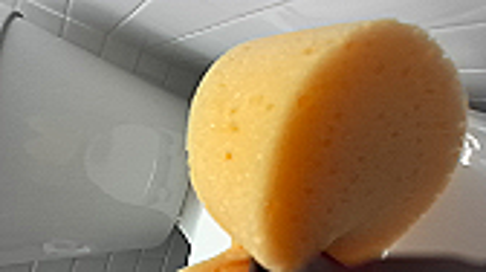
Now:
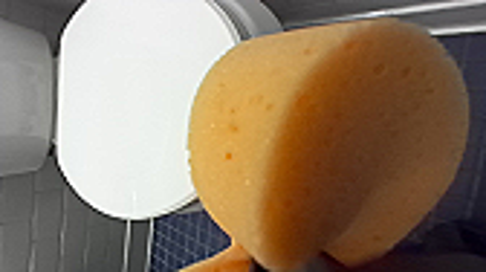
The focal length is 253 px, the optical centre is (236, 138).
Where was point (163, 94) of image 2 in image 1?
out of view
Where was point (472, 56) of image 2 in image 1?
out of view
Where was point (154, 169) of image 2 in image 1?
out of view
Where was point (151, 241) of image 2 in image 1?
out of view
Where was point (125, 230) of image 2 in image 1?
out of view
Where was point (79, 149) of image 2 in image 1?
out of view
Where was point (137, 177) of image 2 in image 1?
out of view
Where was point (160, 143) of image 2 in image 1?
out of view
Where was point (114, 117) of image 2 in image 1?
out of view
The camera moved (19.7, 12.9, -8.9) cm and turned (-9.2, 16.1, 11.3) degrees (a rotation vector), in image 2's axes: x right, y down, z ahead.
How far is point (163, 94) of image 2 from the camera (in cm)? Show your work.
Same point in image 1: out of view, so can't triangulate
Depth by eye ≈ 32.9 cm
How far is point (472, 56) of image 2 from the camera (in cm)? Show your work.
Same point in image 1: out of view, so can't triangulate
Depth by eye ≈ 47.7 cm
